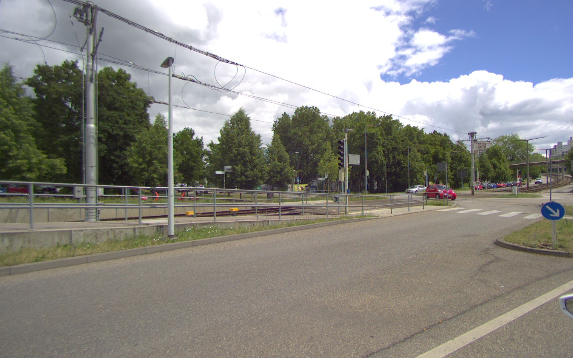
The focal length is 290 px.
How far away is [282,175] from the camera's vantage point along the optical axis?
132 ft

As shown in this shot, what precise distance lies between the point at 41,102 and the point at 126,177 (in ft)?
33.4

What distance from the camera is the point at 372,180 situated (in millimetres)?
62224

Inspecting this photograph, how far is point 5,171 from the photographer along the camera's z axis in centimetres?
1886

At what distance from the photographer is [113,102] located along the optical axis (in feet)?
88.6

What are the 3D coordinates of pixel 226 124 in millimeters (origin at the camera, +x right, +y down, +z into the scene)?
(-6494, -5695, 30749)

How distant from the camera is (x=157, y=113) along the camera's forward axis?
83.6ft

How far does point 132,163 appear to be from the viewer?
23.3 m

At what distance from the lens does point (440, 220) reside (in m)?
11.4

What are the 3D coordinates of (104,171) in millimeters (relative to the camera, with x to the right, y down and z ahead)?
(-17877, -849, 28450)

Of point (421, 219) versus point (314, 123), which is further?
point (314, 123)

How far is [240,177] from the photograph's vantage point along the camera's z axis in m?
29.6

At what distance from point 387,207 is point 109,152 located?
923 inches

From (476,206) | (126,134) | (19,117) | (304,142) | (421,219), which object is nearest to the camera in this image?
(421,219)

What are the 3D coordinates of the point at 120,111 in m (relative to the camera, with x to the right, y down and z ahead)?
(-15.36, -6.08, 26.81)

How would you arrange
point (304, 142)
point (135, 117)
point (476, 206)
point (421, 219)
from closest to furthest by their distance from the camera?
point (421, 219)
point (476, 206)
point (135, 117)
point (304, 142)

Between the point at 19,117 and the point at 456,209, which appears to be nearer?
the point at 456,209

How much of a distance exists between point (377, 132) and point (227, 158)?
1270 inches

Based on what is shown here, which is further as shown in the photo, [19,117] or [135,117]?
[135,117]

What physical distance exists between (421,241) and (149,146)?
2283cm

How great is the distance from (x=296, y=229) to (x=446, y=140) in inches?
3120

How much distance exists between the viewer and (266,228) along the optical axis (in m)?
8.28

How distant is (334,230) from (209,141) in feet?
119
